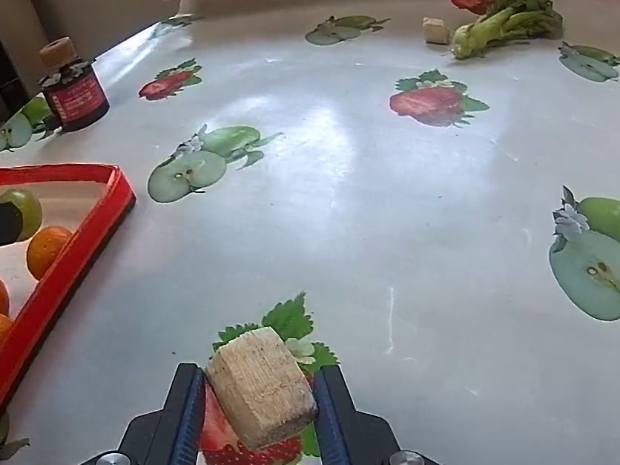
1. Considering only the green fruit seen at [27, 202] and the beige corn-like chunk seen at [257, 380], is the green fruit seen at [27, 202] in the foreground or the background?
the background
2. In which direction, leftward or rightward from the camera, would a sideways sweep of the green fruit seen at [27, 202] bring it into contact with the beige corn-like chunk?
rightward
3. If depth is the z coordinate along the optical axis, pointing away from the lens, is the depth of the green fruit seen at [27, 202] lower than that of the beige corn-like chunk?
no
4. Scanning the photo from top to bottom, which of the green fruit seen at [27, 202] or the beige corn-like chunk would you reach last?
the beige corn-like chunk
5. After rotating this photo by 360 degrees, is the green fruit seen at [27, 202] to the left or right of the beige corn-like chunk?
left
